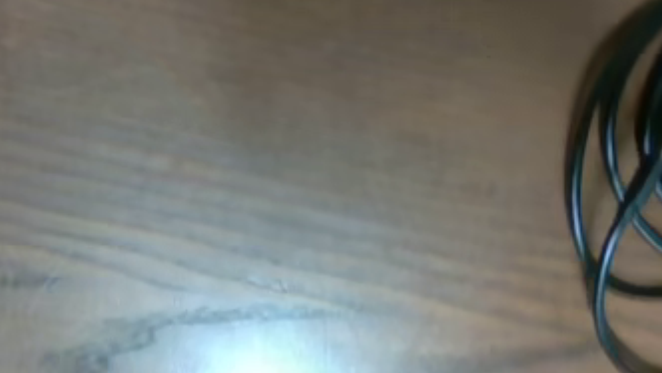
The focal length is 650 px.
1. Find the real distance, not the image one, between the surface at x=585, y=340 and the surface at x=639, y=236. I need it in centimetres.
4.8 centimeters
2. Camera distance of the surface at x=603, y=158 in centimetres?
24.9 centimeters
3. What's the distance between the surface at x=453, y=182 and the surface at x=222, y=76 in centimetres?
9.4 centimeters
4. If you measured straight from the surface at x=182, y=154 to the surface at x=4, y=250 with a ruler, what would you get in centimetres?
7.2 centimeters
